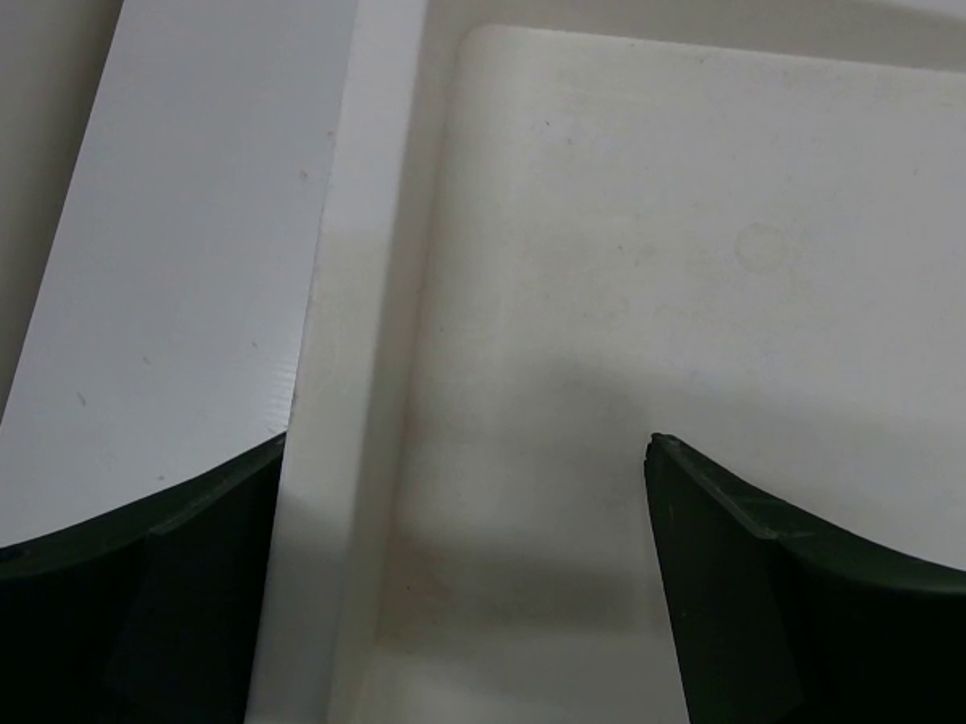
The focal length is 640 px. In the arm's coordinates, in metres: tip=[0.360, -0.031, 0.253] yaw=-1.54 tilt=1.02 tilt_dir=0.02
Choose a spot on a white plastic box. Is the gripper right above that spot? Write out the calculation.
White plastic box: pixel (712, 274)
Going straight down, the gripper lands at: (476, 446)
Error right in the picture: about 0.055 m
Error up in the picture: about 0.040 m
Picture right, in the arm's axes = (cos(yaw), sin(yaw)) = (cos(-1.54), sin(-1.54)) = (0.031, -1.000)
Picture up, in the arm's axes = (-sin(yaw), cos(yaw)) = (1.000, 0.031)
Move = error right * picture right + error up * picture up = 0.055 * (0.031, -1.000) + 0.040 * (1.000, 0.031) = (0.042, -0.054) m
New position = tip + move = (0.360, -0.031) + (0.042, -0.054) = (0.402, -0.085) m
Distance to move = sqrt(0.042^2 + (-0.054)^2) = 0.068 m
Lined up (within 0.02 m)? 0.068 >= 0.02, so no
